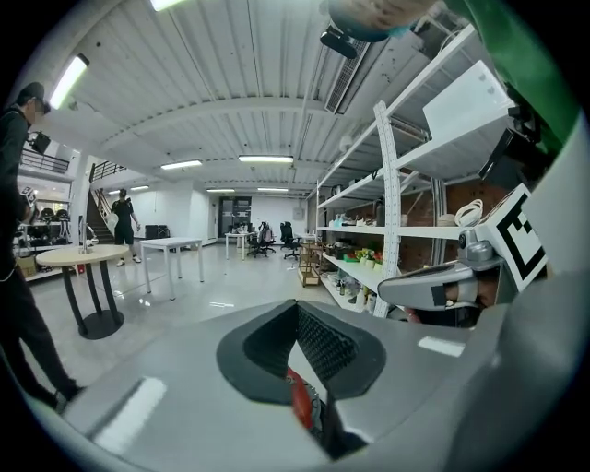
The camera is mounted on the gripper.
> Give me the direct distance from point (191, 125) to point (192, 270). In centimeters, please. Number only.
293.1
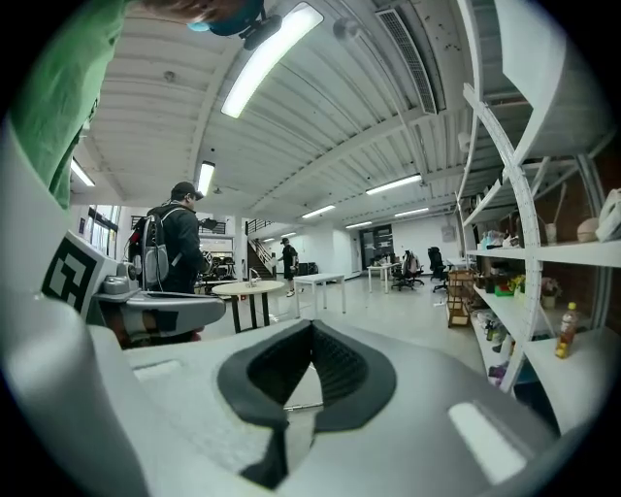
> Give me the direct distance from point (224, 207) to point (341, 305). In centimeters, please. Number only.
429.9
